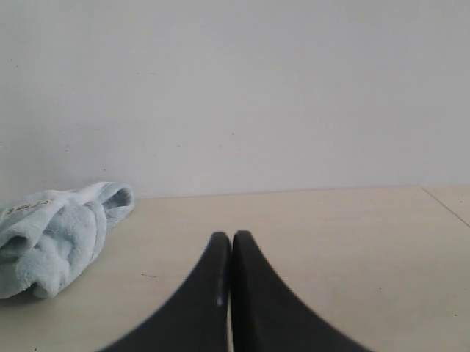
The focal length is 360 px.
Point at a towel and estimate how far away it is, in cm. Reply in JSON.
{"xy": [54, 231], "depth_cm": 44.5}
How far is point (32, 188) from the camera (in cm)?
69.0
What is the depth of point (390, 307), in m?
0.409
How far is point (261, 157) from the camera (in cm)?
67.6
